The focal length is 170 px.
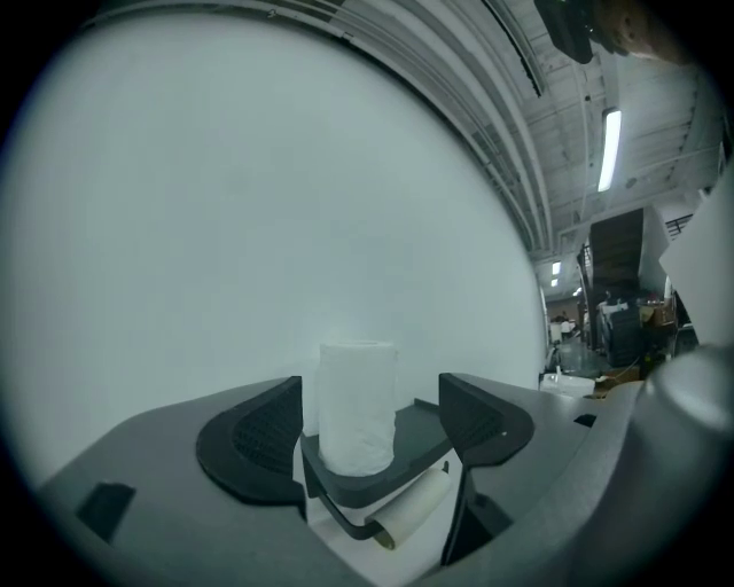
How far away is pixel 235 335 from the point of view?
122mm

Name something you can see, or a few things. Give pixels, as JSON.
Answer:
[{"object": "upright roll", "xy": [357, 402]}]

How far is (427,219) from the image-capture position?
346 mm

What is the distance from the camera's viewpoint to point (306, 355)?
15.6 centimetres

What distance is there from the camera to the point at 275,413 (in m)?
0.055

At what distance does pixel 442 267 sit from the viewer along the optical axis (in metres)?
0.340

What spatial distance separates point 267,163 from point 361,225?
0.145 metres

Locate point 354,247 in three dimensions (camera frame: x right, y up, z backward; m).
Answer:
(-0.019, 0.059, -0.215)

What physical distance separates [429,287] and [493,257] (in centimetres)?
58.9

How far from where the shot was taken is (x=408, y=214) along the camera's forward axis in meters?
0.305

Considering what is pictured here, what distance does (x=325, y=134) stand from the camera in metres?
0.222

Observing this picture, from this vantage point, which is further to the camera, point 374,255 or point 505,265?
point 505,265

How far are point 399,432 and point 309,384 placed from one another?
0.108 m

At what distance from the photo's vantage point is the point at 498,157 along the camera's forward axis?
3.674 ft

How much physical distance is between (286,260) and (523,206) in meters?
2.736

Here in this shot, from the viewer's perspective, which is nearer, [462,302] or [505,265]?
[462,302]

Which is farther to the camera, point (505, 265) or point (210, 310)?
point (505, 265)

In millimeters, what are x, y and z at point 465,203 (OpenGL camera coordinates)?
(362, 344, -570)
